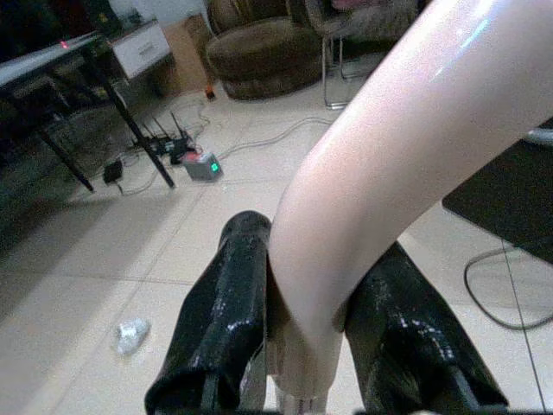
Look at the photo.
[INFO] depth at the crumpled scrap at pixel (130, 335): 92.5 cm
[INFO] depth of the spot at (208, 271): 6.4 cm
[INFO] depth diff the spot at (89, 334) - the spot at (525, 292): 26.4 cm
[INFO] farther from camera (the spot at (289, 317) vs the spot at (39, 61)): the spot at (39, 61)
[INFO] the spot at (384, 271) z distance from camera: 6.6 cm
[INFO] camera range to the spot at (35, 70): 98.3 cm
